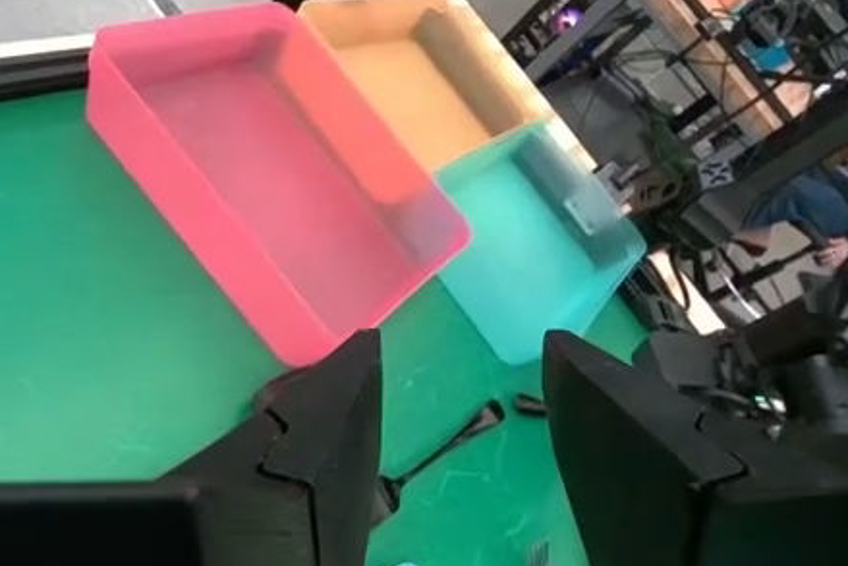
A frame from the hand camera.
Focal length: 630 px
**would 300 mm of forward travel leave the gripper short of the pink rectangular bin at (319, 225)**
Yes

**How far do the fingertips need to slide left or right to match up with the pink rectangular bin? (in millimetres)**
For the pink rectangular bin: 81 mm to the left.

